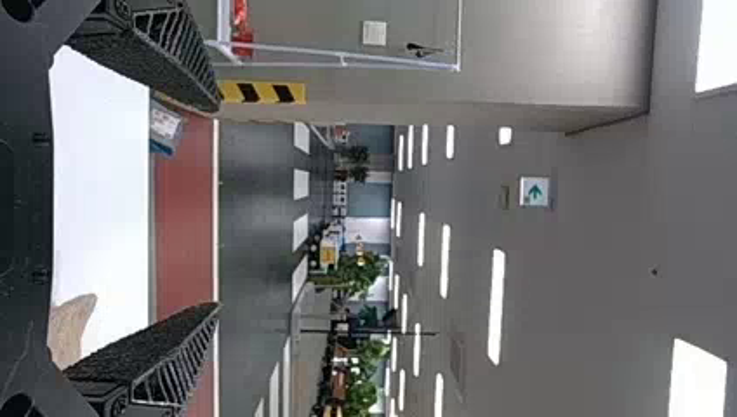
How far from the camera would you say the spot at (280, 301) is? Roughly is fine.
Answer:
5.8 m
Depth of the spot at (593, 341) from the viewer? Roughly is fine.
Answer:
2.5 m
What's the as-the-crow-flies distance from the spot at (623, 377) to the spot at (280, 301)? Roughly is fine.
Answer:
4.6 m
distance from camera to the spot at (640, 52)? Roughly is fine.
Answer:
2.0 m
How do the spot at (583, 160) and the spot at (623, 377) compare, which is closer to the camera?
Answer:
The spot at (623, 377)
Distance from the spot at (600, 72) to the spot at (58, 98)? Roughly is fine.
Answer:
2.4 m
What's the distance between the spot at (583, 160) and the spot at (593, 341)? Roughly is fine.
Answer:
1.2 m
Depth estimate for the spot at (600, 72), please. Roughly is fine.
Answer:
2.0 m
